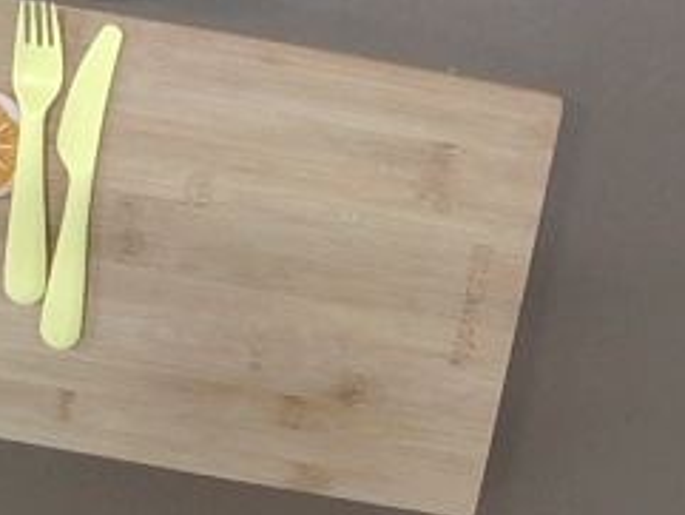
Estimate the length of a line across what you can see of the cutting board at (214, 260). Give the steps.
True span ~ 23.7 cm
Edge pixels: (176, 468), (255, 40)
Span in the image = sqrt((255 - 176)**2 + (468 - 40)**2) = 435 px
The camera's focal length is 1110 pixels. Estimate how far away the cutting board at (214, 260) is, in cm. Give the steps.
Distance from the camera = focal length * true span / span in the image = 1110 * 23.7 / 435 = 60.5 cm
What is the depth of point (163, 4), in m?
0.578
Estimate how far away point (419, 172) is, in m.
0.578
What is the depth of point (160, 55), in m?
0.567
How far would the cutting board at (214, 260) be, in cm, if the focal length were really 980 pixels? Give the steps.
Distance from the camera = focal length * true span / span in the image = 980 * 23.7 / 435 = 53.4 cm
